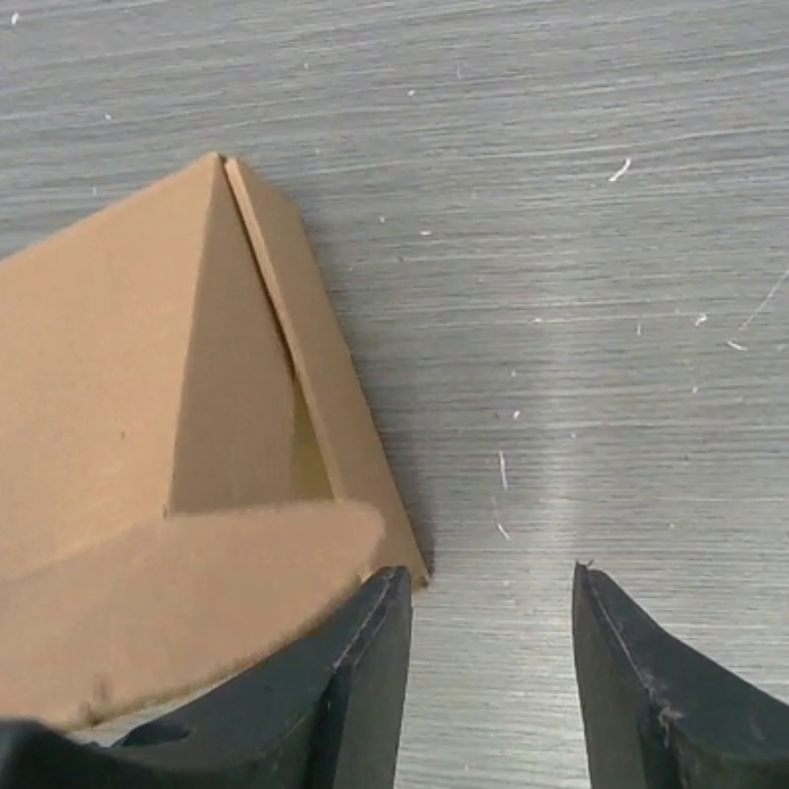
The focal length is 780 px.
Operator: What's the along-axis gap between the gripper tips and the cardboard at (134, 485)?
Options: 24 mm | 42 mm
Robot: 42 mm
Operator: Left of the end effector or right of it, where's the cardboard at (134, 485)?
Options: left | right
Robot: left
